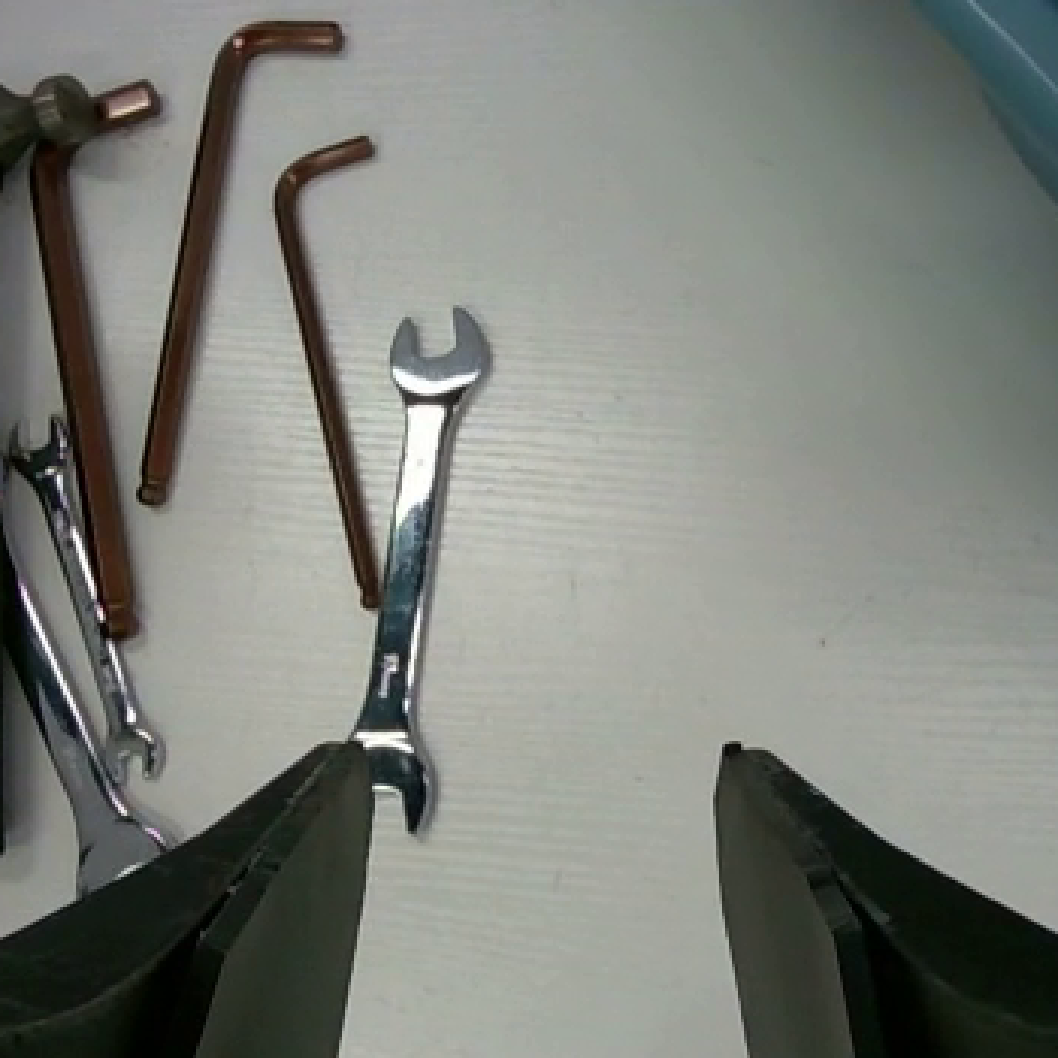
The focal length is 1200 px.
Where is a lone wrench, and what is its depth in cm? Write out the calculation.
Location: (415, 548)
Edges: (394, 791), (438, 355)
Apparent span = √((438 − 394)² + (791 − 355)²) = 438 px
Real span ≈ 12.7 cm
Distance = focal length × real span ÷ apparent span = 1200 × 12.7 ÷ 438 = 34.8 cm
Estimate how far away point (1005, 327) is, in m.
0.325
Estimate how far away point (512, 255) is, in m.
0.354
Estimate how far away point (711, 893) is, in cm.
32.1
